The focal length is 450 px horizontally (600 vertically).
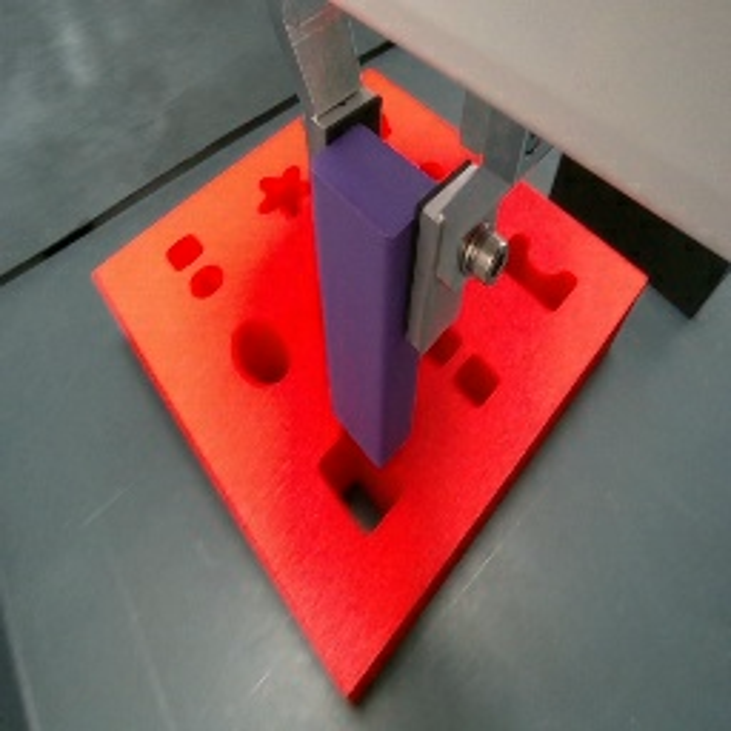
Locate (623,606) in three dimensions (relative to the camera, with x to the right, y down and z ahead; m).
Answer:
(0.136, 0.091, 0.225)

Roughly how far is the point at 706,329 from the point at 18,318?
475 mm

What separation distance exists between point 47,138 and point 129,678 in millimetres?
295

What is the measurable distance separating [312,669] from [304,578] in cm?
5.3

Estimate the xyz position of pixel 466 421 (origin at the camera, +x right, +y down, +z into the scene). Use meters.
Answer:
(0.053, 0.019, 0.216)

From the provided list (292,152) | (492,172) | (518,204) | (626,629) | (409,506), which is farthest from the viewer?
(292,152)

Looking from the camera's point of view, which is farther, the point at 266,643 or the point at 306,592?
the point at 266,643

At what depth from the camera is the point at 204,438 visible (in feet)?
0.711

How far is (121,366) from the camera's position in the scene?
0.297m

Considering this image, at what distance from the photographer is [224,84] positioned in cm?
38.1

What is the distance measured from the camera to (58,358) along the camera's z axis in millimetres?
301

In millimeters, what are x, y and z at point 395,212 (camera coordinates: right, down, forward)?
(10, -29, 111)

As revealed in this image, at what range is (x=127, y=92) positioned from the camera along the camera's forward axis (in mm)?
351

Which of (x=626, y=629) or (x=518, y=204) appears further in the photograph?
(x=518, y=204)

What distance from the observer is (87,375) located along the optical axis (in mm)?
295

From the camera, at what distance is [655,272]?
0.304 m

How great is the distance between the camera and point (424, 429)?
21.5 cm

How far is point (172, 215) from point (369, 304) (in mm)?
206

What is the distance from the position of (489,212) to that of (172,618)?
0.216 m

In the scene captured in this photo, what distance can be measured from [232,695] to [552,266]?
0.240 meters

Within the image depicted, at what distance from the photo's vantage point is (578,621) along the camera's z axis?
223 mm

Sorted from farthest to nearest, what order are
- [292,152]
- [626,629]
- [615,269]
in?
[292,152]
[615,269]
[626,629]

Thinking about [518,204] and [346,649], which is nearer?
[346,649]
